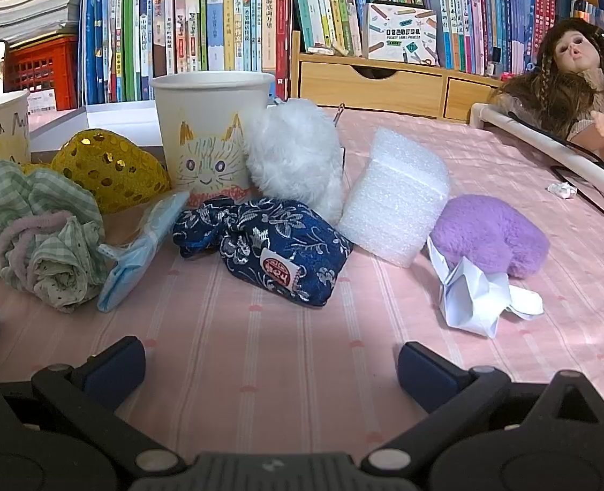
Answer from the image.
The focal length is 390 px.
The doll at <601, 96> to the spot at <582, 241>, how far?
[A] 24.6 cm
[B] 13.0 cm
A
What's the range from the camera to the white fluffy ball at <298, 155>?
[A] 39.8 cm
[B] 20.4 cm
B
The doll at <601, 96> vs the white foam block at <394, 198>: is the first one farther from the camera?
[A] No
[B] Yes
B
For this image, is the camera closer to the spot at <285, 308> or not, when compared with the spot at <405, 440>?
[A] No
[B] Yes
A
The navy floral pouch at <274, 246> is how far from the camera?
[A] 11.4 cm
[B] 18.2 cm
[C] 29.1 cm
[D] 7.1 cm
B
What's the depth to the spot at <582, 241>?
[A] 52.1 cm
[B] 13.3 cm
[C] 26.3 cm
[D] 103.1 cm
C
what depth is the spot at <518, 164> at
[A] 89.8 cm
[B] 42.5 cm
B
